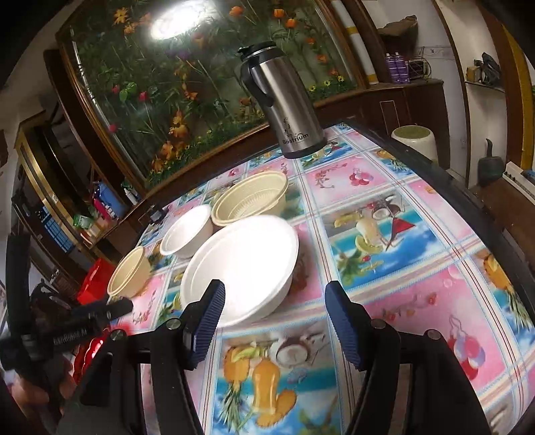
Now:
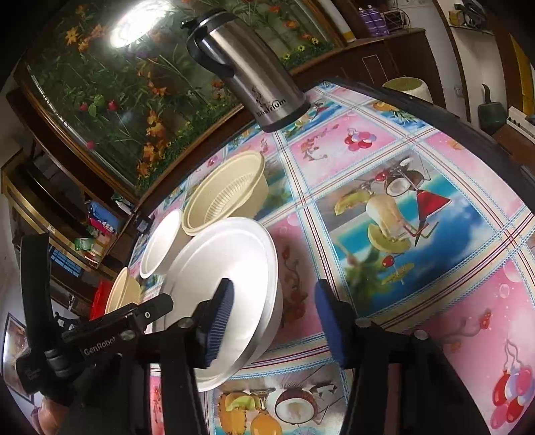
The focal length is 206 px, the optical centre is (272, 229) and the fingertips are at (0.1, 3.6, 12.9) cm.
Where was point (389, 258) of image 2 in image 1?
[367, 256]
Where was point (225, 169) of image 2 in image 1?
[251, 181]
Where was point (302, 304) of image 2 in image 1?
[304, 281]
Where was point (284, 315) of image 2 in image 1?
[290, 289]
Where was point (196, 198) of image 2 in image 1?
[224, 199]
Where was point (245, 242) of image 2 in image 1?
[271, 234]
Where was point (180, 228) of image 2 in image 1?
[209, 218]
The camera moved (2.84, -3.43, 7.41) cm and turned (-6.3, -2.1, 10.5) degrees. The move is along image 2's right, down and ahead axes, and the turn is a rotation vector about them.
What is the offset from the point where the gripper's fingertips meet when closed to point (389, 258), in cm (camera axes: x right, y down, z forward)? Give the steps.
In image 1: (367, 256)
Lens distortion: significant, but it mostly cancels in the depth
With the camera's turn undone = (367, 256) rotated by (6.3, 2.1, -10.5) degrees = (377, 215)
Disparity in y = 215 - 258 = -43 px
Pixels from centre = 215 - 229 = -14 px
Depth = (focal length * move down - pixels from centre * move ahead) / disparity = (206 * (-3.43) - (-14) * 7.41) / (-43) = (-706.58 - (-103.74)) / (-43) = -602.84 / (-43) = 14.0 cm
Right of the camera ~ 9.0 cm
Down from the camera ~ 2.2 cm
Offset = (right, down, depth) - fingertips = (9.0, 2.2, 14.0) - (0.1, 3.6, 12.9) = (8.9, -1.4, 1.1) cm
Would the fingertips close on that exact spot? no
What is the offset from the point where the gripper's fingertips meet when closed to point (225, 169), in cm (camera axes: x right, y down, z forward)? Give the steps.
In image 1: (251, 181)
Lens distortion: too large to triangulate
Estimated depth ~ 31.6 cm
Right of the camera ~ -7.7 cm
Down from the camera ~ -9.8 cm
Offset = (right, down, depth) - fingertips = (-7.7, -9.8, 31.6) - (0.1, 3.6, 12.9) = (-7.8, -13.4, 18.7) cm
Would the fingertips close on that exact spot? no
